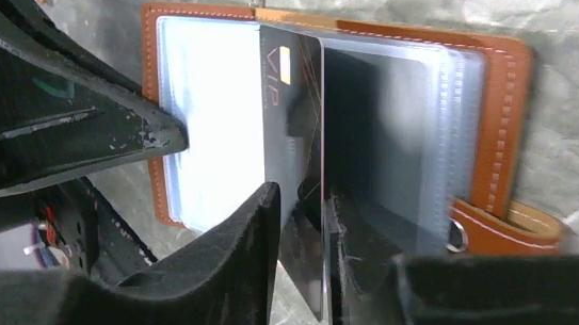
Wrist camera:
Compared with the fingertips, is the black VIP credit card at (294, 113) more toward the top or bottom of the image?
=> top
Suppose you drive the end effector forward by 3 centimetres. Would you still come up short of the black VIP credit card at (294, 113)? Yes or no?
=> no
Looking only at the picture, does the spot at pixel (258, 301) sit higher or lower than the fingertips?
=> lower
